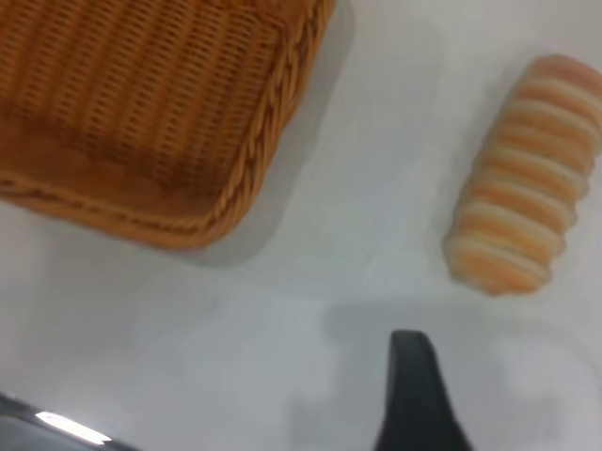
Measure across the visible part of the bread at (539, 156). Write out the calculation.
Actual span ~ 14.5 cm
Endpoints: (485, 290), (578, 61)
Span in the image = sqrt((578 - 485)**2 + (290 - 61)**2) = 247 px
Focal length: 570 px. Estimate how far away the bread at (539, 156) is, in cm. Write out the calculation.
Depth = focal length * actual span / span in the image = 570 * 14.5 / 247 = 33.5 cm
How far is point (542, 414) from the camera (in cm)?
33.6
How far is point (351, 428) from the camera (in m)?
0.34
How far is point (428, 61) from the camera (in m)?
0.37
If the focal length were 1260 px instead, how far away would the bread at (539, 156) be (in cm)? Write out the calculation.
Depth = focal length * actual span / span in the image = 1260 * 14.5 / 247 = 74.0 cm
